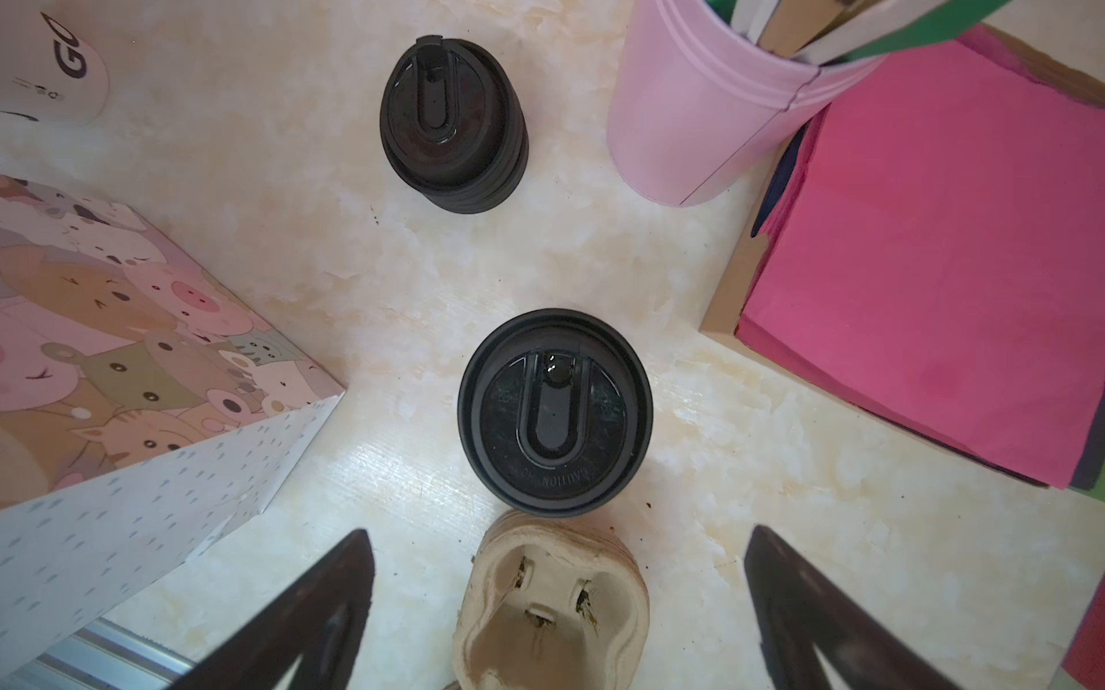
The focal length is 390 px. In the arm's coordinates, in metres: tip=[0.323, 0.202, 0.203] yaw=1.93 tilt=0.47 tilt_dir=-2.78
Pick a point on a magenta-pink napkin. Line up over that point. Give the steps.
Magenta-pink napkin: pixel (926, 298)
Spot straight below the gripper: (557, 464)
Gap right in the image ≈ 0.222 m
Gap up in the image ≈ 0.073 m
Image right, in the arm's axes = (cos(yaw), sin(yaw)) = (cos(1.93), sin(1.93)) = (-0.352, 0.936)
Image up, in the arm's axes = (-sin(yaw), cos(yaw)) = (-0.936, -0.352)
Move = gap right * image right + gap up * image up = 0.222 * (-0.352, 0.936) + 0.073 * (-0.936, -0.352) = (-0.146, 0.182) m
New position = tip + move = (0.323, 0.202) + (-0.146, 0.182) = (0.177, 0.384) m
Length of the move = sqrt((-0.146)^2 + 0.182^2) = 0.233 m
Lined up before moving (within 0.02 m)? 0.233 >= 0.02, so no
